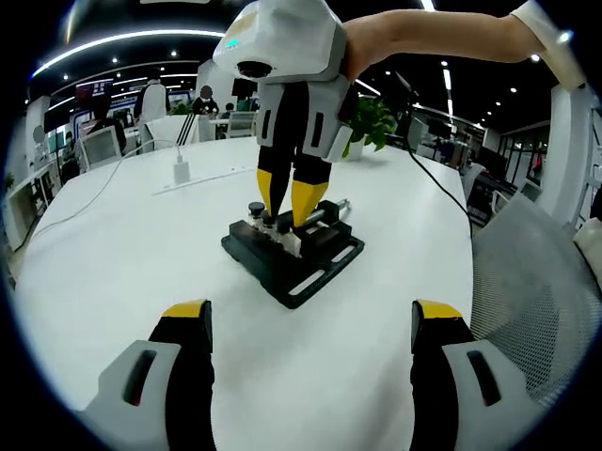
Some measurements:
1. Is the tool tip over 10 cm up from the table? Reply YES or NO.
NO.
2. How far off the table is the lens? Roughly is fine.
The camera is at 17 cm.
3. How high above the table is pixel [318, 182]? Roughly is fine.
Its height is 11 cm.
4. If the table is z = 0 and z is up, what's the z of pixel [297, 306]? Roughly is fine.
It's 0 cm up.
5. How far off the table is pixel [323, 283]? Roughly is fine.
Its height is 0 cm.
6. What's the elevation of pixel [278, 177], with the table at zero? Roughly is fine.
Its height is 11 cm.
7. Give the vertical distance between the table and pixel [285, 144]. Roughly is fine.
It's 14 cm up.
